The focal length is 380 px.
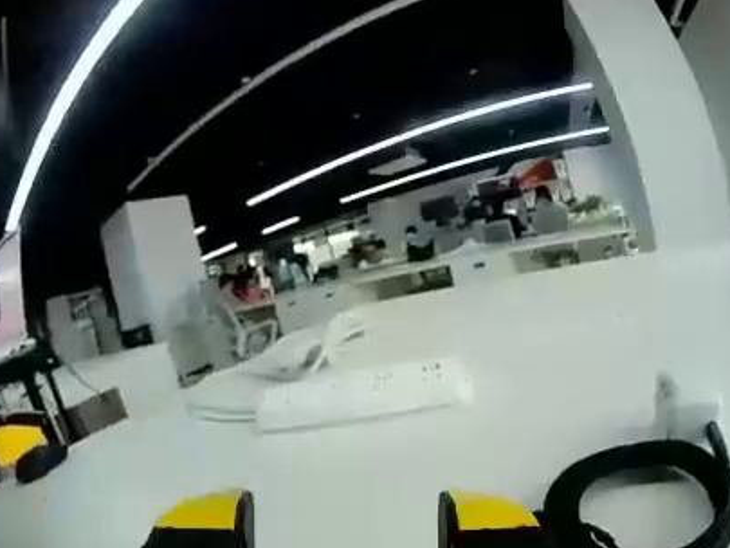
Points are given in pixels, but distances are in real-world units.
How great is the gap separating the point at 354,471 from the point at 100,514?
17.3 centimetres

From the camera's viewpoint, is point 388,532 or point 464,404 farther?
point 464,404

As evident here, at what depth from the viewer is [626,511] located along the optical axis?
9.8 centimetres

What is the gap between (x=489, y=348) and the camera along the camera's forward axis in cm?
37.1

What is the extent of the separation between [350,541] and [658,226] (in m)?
2.611

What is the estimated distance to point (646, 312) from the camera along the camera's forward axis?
34.4cm

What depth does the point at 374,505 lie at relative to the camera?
152 millimetres

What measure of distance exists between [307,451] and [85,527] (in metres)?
0.161

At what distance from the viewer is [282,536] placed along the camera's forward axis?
0.138 meters

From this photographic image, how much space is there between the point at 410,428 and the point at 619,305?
347 mm

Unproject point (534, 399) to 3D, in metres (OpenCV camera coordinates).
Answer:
(0.113, 0.079, 0.225)

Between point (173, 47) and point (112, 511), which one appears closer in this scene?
point (112, 511)

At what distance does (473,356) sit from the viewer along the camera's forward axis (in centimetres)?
35.7

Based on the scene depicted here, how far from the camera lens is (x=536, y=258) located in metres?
2.273

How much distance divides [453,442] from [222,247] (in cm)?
446.3

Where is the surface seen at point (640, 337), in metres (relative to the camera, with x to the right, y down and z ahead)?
(0.251, 0.047, 0.278)

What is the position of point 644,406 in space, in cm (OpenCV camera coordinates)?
(16.4, 6.8, 16.8)

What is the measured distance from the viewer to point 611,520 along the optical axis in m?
0.097

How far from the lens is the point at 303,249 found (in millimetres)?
4144

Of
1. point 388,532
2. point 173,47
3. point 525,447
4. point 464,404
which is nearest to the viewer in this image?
point 388,532

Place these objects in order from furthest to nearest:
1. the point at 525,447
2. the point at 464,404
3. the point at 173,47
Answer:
the point at 173,47 → the point at 464,404 → the point at 525,447

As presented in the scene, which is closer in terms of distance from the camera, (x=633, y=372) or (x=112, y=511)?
(x=112, y=511)

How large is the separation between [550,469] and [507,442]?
39 millimetres
